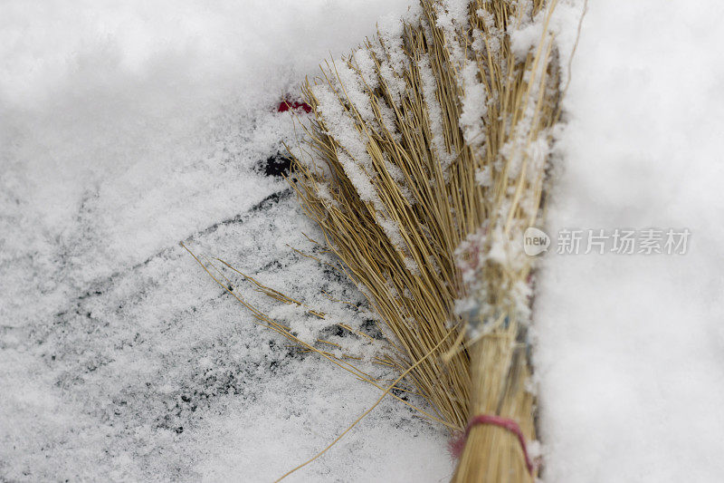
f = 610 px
**Question:** Compared to 10cm, is the pink string at pixel 493,421 wider? (Y/N)
**Answer:** N

